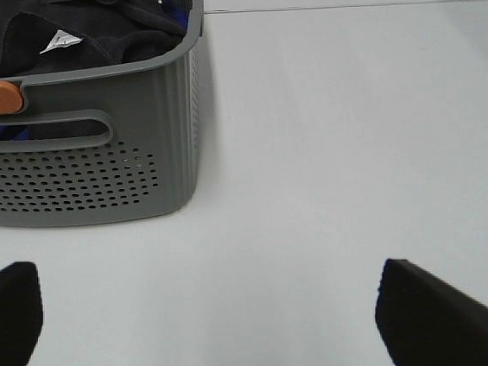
horizontal and vertical end effector correction for the towel seen at [100, 29] - Left by 114 mm, up by 59 mm.
alignment offset from the gripper axis to the small white label seen at [61, 41] - Left by 138 mm, up by 49 mm.
fingertips to the grey perforated basket seen at [65, 179] - 276 mm.
